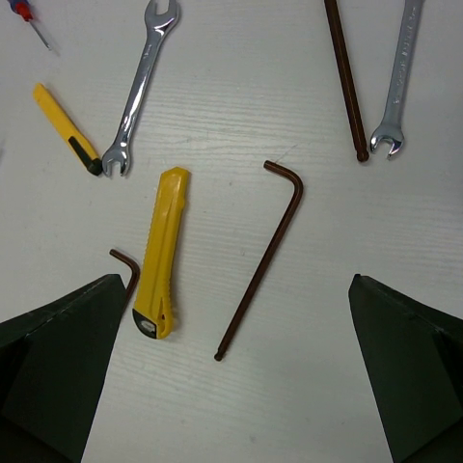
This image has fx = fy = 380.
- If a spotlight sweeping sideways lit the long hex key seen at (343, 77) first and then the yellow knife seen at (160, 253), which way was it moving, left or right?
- Left.
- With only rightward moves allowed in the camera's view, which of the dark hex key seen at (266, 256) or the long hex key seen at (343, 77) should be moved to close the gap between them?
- The dark hex key.
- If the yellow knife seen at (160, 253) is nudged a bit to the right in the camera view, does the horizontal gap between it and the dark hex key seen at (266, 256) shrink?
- Yes.
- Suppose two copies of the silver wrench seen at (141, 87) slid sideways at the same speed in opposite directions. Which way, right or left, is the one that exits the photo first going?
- Left.
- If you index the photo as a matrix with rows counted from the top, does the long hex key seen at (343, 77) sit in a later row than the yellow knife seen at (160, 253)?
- No.
